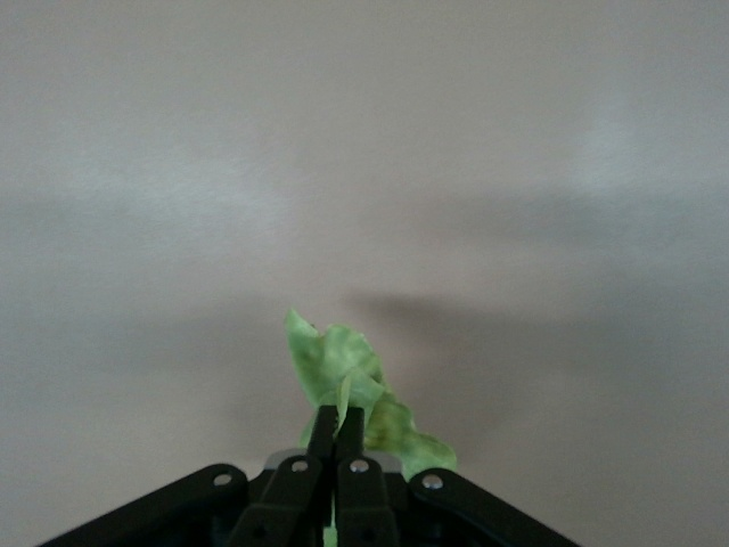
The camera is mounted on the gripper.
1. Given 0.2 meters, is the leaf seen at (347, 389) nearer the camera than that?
Yes
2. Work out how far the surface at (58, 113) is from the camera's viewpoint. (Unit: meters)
0.28 meters
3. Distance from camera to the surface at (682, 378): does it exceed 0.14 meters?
Yes
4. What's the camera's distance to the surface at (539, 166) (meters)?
0.28 meters
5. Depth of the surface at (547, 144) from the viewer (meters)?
0.28 meters
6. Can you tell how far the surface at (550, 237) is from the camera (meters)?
0.28 meters
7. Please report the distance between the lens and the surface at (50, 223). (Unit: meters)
0.29 meters
